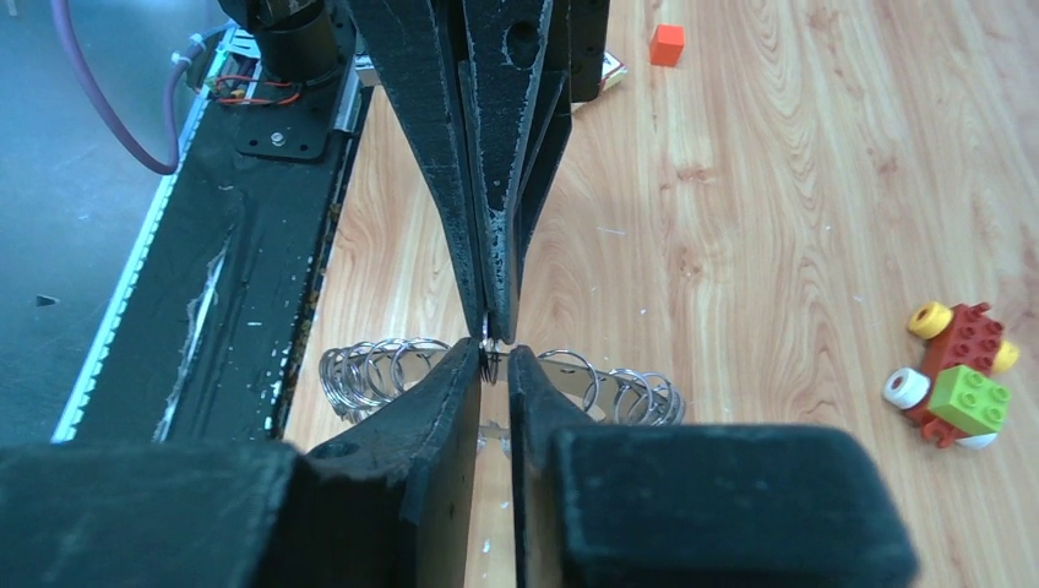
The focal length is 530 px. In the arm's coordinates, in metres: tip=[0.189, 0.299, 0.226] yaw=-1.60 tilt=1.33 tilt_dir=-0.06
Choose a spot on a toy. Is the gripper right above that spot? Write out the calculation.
Toy: at (946, 397)
Going straight down, the gripper lands at: (470, 459)
Offset right in the image ≈ 0.302 m
Offset up in the image ≈ 0.035 m
Image right, in the arm's axes = (cos(yaw), sin(yaw)) = (cos(-1.60), sin(-1.60)) = (-0.029, -1.000)
Image up, in the arm's axes = (-sin(yaw), cos(yaw)) = (1.000, -0.029)
Move = offset right × image right + offset up × image up = 0.302 × (-0.029, -1.000) + 0.035 × (1.000, -0.029) = (0.026, -0.303) m
Goal = tip + move = (0.189, 0.299) + (0.026, -0.303) = (0.215, -0.004) m
Distance to move = √(0.026² + (-0.303)²) = 0.304 m
Lined up (within 0.02 m)? 0.304 ≥ 0.02, so no
